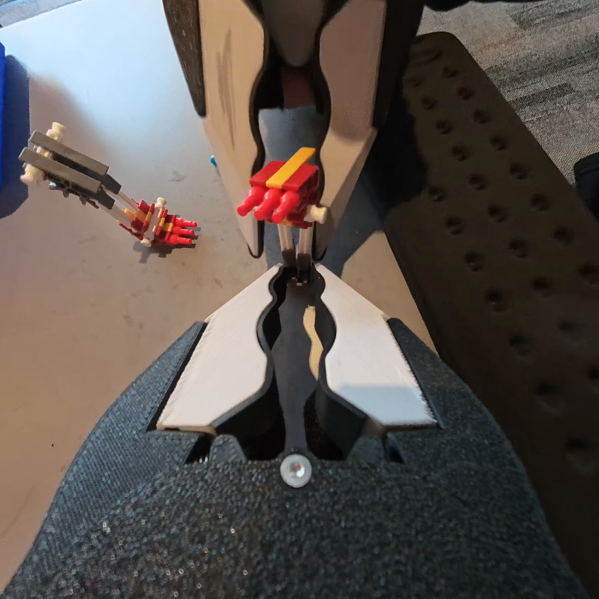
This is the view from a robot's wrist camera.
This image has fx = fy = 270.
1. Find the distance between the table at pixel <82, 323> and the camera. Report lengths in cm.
17.7 cm
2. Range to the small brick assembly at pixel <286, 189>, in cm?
9.4 cm
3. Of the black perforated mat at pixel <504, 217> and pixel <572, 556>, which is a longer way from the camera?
the black perforated mat at pixel <504, 217>
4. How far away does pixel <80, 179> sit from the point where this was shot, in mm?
131 mm
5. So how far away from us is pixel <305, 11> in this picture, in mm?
115 mm
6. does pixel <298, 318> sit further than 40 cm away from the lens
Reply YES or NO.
NO
